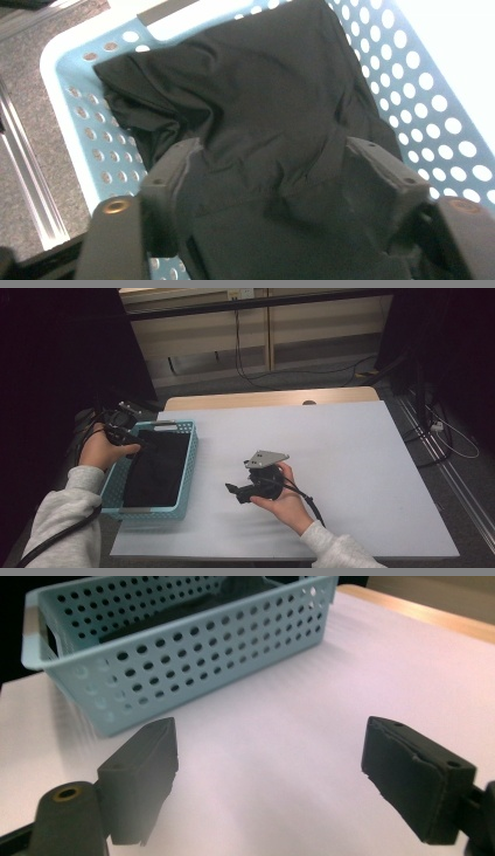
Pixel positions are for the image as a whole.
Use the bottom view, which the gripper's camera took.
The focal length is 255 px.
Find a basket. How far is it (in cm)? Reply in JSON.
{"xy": [175, 651], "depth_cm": 21.1}
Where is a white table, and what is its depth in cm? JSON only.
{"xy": [280, 751], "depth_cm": 20.5}
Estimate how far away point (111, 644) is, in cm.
18.0
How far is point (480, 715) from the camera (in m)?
0.213
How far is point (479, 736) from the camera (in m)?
0.198
